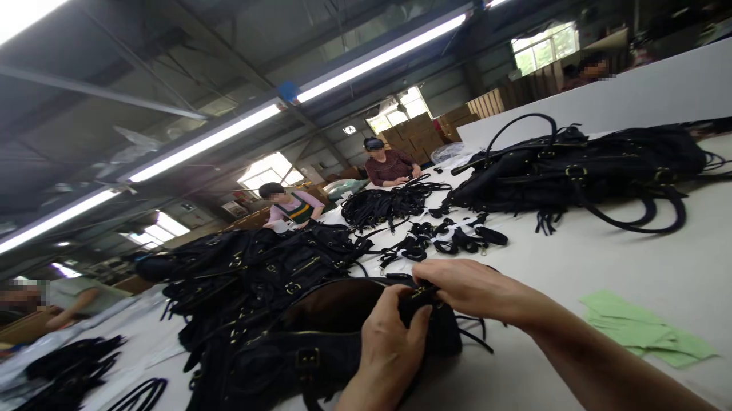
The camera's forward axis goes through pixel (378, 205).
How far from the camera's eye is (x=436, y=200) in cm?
96.9

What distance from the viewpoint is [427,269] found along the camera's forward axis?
234 millimetres

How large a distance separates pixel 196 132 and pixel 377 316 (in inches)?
65.29

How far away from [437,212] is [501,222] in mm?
266

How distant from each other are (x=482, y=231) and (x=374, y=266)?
38.8 cm

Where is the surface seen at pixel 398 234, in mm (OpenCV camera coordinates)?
(90, 173, 804)

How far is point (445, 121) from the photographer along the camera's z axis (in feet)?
14.92

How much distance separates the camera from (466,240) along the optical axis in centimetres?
53.3

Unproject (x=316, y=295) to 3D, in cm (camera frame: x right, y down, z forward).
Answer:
(-11.2, 21.5, 32.2)

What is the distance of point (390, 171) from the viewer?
1786mm

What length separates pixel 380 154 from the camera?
1.67 meters

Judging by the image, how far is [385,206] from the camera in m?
1.04

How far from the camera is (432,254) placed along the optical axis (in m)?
0.56

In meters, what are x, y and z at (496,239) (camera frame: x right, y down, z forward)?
(0.330, 0.127, 0.504)

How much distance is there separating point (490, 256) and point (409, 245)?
254mm

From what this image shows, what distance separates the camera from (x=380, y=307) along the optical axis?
232 millimetres
